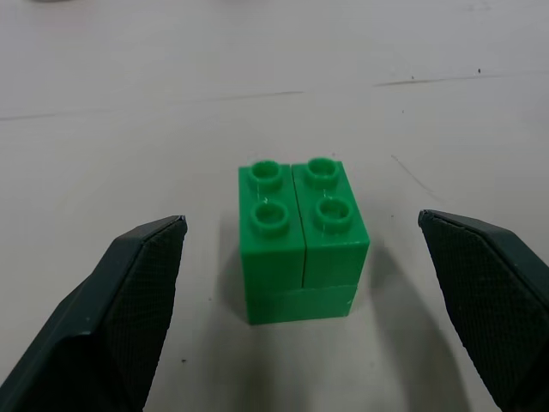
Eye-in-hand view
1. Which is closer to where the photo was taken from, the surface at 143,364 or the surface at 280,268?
surface at 143,364
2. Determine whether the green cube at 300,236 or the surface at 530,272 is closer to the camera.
surface at 530,272
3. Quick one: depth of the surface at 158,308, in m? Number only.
0.076
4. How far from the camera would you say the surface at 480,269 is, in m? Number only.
0.072
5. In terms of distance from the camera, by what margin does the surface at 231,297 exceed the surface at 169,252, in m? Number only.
0.023
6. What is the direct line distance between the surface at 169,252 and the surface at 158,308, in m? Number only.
0.016
